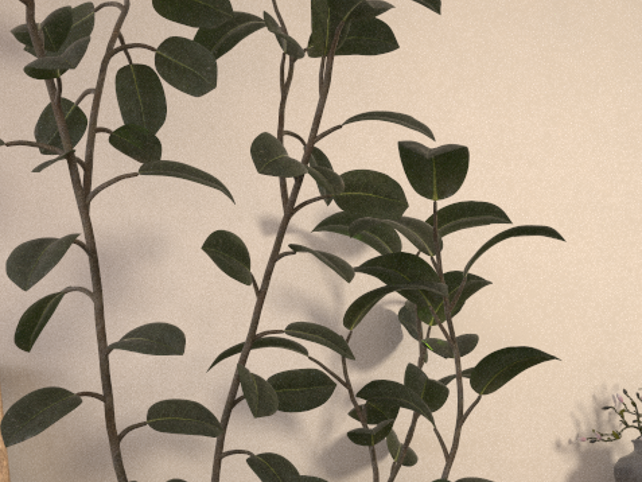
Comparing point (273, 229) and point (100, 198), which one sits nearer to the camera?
point (100, 198)

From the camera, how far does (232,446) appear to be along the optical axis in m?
2.63

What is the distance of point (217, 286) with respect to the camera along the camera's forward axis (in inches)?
106

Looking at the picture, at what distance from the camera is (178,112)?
8.95 ft

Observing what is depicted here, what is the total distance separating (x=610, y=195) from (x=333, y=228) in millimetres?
1112

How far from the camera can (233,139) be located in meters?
2.80

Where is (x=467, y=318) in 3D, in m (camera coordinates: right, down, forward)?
(0.39, 0.20, 3.14)

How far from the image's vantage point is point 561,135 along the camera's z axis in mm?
3501

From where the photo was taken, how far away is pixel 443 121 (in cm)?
322

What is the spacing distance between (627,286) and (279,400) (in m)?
1.69

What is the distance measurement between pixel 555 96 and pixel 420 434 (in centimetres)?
114

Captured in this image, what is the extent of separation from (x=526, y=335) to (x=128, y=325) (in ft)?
3.98

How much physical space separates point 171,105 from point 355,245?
583 mm

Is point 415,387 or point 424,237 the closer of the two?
point 424,237

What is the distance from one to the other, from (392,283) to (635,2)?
1.91 m

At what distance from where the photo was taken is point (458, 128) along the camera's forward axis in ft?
10.7

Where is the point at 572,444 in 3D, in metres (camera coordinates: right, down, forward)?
(0.70, 0.56, 3.28)

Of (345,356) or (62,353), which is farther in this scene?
(62,353)

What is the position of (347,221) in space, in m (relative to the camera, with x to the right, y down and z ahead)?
(0.06, -0.04, 2.80)

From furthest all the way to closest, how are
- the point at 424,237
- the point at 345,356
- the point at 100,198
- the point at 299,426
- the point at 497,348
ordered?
the point at 497,348 > the point at 299,426 > the point at 100,198 > the point at 424,237 > the point at 345,356

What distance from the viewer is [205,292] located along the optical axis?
2.67 m

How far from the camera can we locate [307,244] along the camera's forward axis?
2.87 metres

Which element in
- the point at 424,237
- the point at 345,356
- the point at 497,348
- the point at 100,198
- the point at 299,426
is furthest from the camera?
the point at 497,348
